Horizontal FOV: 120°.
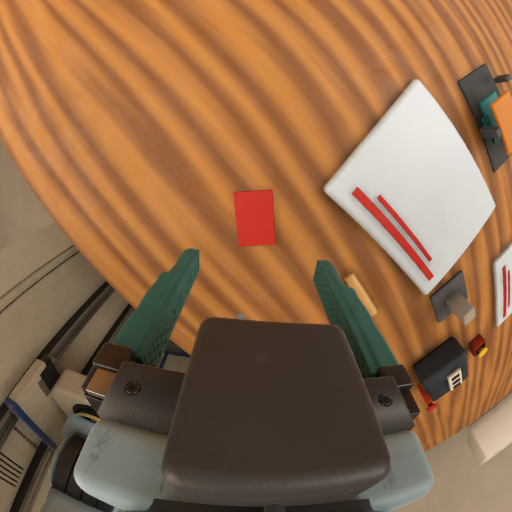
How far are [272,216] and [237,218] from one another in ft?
0.12

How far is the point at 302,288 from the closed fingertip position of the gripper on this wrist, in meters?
0.13

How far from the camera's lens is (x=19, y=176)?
35.14 inches

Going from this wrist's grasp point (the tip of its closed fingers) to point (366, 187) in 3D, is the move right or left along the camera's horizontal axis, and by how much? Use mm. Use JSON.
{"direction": "right", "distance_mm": 112}

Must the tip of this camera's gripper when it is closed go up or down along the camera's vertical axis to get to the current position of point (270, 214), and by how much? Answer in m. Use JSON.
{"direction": "up", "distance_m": 0.049}

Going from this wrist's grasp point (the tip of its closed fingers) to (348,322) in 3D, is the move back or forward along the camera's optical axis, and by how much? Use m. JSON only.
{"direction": "back", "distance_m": 0.066}

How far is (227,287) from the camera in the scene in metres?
0.29

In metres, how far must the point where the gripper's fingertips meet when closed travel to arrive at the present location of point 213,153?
0.13

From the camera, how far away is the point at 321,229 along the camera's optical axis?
25.7 centimetres

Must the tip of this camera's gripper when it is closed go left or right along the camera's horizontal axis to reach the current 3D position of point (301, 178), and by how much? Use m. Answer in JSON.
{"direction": "right", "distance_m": 0.045}

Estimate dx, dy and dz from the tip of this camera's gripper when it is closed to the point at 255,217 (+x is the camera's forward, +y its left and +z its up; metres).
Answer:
(0.081, 0.002, 0.046)

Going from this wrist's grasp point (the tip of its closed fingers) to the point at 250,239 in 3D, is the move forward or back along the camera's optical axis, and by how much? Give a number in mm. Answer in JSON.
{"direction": "forward", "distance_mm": 91}

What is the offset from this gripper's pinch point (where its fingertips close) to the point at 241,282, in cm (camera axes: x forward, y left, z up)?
(11.5, 1.8, -2.5)

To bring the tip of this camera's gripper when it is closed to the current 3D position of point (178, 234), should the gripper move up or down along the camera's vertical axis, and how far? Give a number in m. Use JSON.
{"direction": "up", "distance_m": 0.030}

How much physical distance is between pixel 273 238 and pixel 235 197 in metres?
0.06

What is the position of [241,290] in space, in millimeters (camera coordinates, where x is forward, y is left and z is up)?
(288, 17, -41)

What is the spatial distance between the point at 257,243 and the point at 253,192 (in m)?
0.06

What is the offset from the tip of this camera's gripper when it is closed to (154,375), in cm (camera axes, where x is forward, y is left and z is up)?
(-11.3, 2.8, -2.5)

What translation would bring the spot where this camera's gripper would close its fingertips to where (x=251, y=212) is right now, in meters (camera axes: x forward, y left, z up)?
(0.079, 0.006, 0.051)

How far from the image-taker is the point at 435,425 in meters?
0.51
